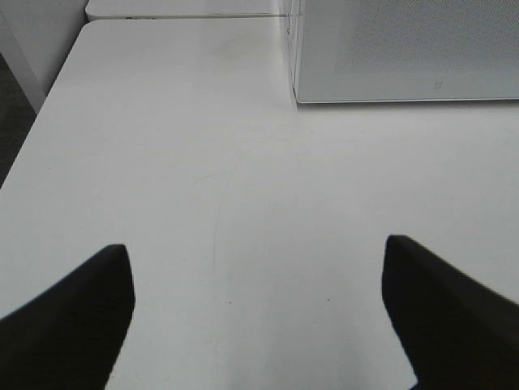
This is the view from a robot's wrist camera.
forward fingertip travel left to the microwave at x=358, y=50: 39 cm
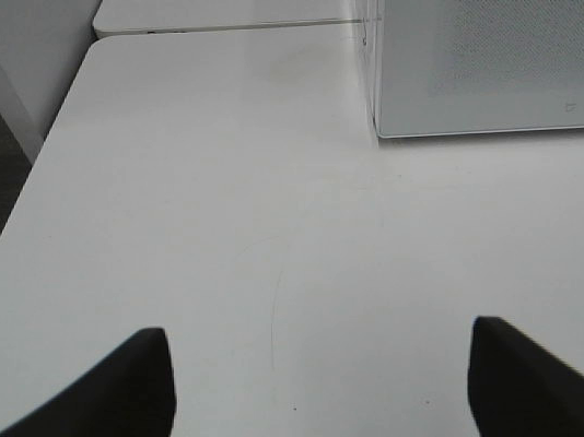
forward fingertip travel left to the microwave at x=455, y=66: 38 cm
